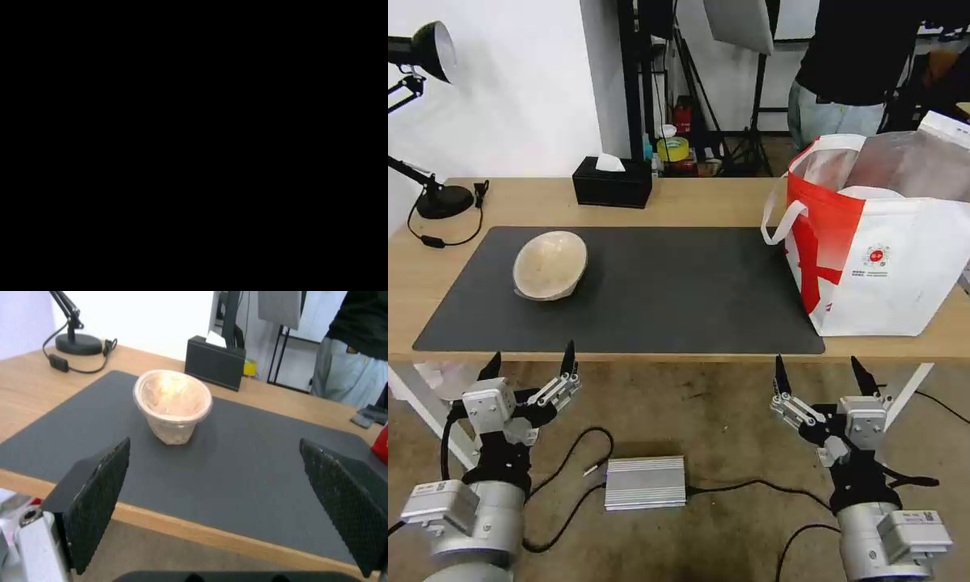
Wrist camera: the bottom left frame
**The beige pulp bowl located at (172,405): less than 70 cm from camera?
(a) No (b) Yes**
b

**The spot at pixel (140,553) is how far from the beige pulp bowl located at (172,405)?
(a) 52.8 cm (b) 33.3 cm (c) 83.7 cm**
c

**Is it the spot at pixel (140,553) or the spot at pixel (60,555) that's farther from the camera?
(a) the spot at pixel (60,555) (b) the spot at pixel (140,553)**
b

**Let me know the depth of the spot at pixel (106,354).
(a) 46.6 cm (b) 69.0 cm (c) 31.4 cm**
b

